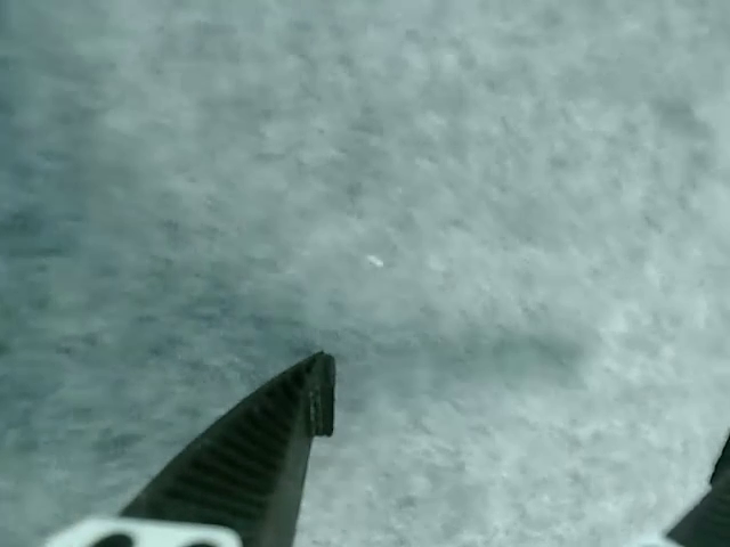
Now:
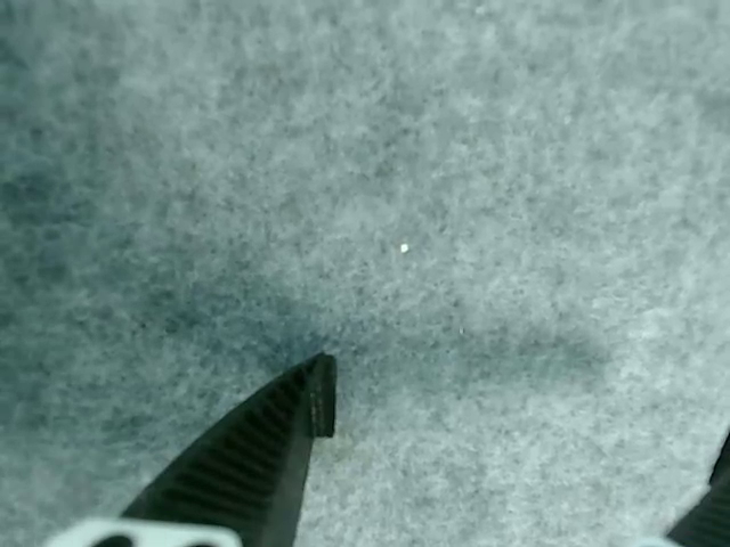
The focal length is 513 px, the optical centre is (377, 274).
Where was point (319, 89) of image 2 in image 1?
[291, 118]
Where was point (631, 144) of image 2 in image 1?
[591, 151]
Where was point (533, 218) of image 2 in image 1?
[500, 226]
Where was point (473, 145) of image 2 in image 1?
[439, 161]
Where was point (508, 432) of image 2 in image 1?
[485, 430]
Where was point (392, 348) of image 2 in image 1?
[371, 357]
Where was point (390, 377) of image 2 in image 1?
[368, 383]
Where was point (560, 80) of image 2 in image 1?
[519, 96]
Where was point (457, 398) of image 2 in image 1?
[434, 400]
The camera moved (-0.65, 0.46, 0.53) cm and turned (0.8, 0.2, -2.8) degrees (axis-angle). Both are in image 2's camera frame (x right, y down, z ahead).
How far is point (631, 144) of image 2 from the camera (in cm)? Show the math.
In image 1: (591, 151)
Lens distortion: small
With the camera's turn undone = (591, 151) rotated by (-0.8, -0.2, 2.8) degrees = (594, 169)
Parallax in x = 594 - 631 = -37 px
Pixels from centre = 594 - 377 = 217 px
Depth = (focal length * move right - pixels from centre * move ahead) / parallax = (513 * (-0.65) - 217 * 0.53) / (-37) = (-333.45 - 115.01) / (-37) = -448.46 / (-37) = 12.1 cm
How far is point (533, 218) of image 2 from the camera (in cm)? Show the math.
In image 1: (500, 226)
Lens distortion: small
With the camera's turn undone = (500, 226) rotated by (-0.8, -0.2, 2.8) degrees = (500, 239)
Parallax in x = 500 - 533 = -33 px
Pixels from centre = 500 - 377 = 123 px
Depth = (focal length * move right - pixels from centre * move ahead) / parallax = (513 * (-0.65) - 123 * 0.53) / (-33) = (-333.45 - 65.19) / (-33) = -398.64 / (-33) = 12.1 cm
